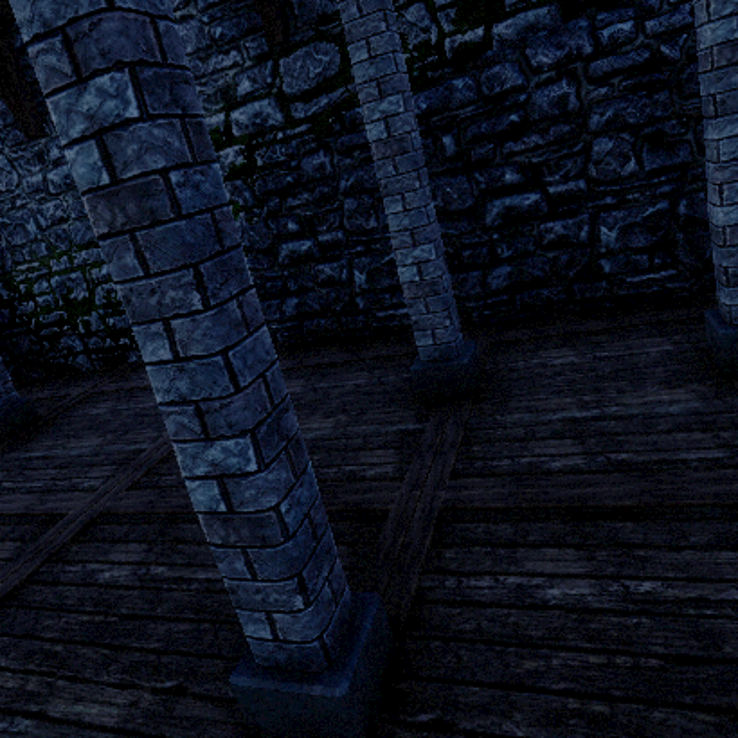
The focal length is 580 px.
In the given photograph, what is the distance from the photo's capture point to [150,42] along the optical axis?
66.6 inches

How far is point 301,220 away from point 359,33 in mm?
3600

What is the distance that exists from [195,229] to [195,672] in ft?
7.86

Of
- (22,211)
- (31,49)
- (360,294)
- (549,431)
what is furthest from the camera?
(22,211)

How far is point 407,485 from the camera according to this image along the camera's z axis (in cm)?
417

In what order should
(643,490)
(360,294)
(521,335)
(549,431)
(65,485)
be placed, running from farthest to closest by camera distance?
(360,294), (521,335), (65,485), (549,431), (643,490)

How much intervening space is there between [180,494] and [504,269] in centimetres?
431

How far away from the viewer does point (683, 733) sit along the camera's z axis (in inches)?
88.5

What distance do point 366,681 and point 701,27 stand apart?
4.48 m

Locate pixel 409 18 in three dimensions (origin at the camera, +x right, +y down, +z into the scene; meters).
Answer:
(0.47, -4.09, 6.48)

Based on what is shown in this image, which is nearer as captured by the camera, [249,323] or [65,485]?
[249,323]

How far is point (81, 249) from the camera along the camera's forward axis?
362 inches

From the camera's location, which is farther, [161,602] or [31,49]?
[161,602]

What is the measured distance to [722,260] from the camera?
14.2 feet

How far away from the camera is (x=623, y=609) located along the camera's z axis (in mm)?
2822

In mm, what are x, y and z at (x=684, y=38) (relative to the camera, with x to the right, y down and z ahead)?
(3046, -3206, 5500)

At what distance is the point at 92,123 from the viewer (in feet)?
5.57

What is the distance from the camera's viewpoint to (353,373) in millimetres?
6689

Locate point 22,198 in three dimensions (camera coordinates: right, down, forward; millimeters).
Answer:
(-5736, -2829, 9149)

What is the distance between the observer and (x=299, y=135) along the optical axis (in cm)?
740

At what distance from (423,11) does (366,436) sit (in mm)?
4921

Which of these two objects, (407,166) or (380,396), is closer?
(407,166)

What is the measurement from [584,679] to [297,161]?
668 cm
